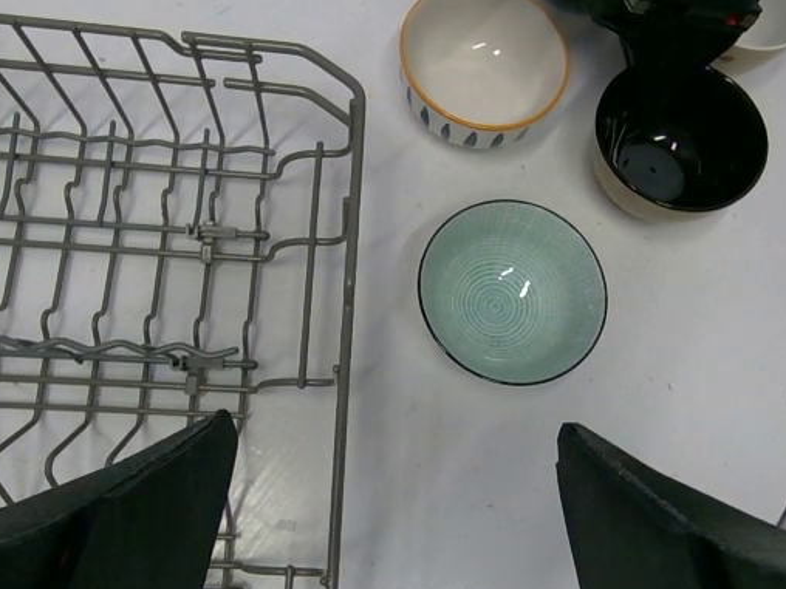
the patterned bowl located at (485, 56) L/R of the jaws = Right.
the teal bowl located at (511, 285) distance (gripper tips) = 0.261 m.
L/R offset from the gripper to the dish rack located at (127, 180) = Left: 0.187 m.
